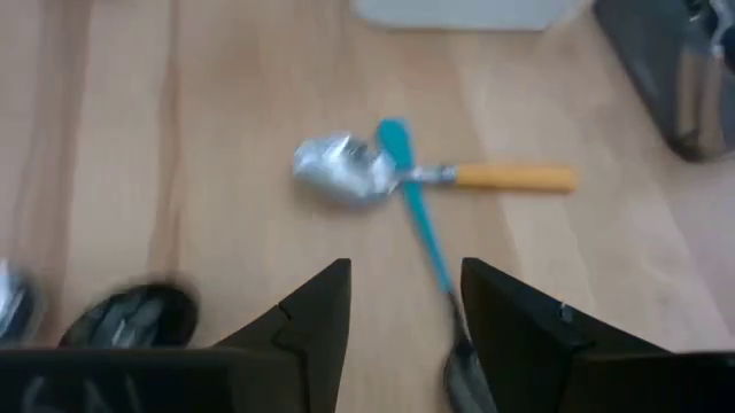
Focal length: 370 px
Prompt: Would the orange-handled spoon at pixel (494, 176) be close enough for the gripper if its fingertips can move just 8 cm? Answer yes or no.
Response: no

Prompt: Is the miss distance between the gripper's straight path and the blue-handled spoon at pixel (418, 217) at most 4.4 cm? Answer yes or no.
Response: yes

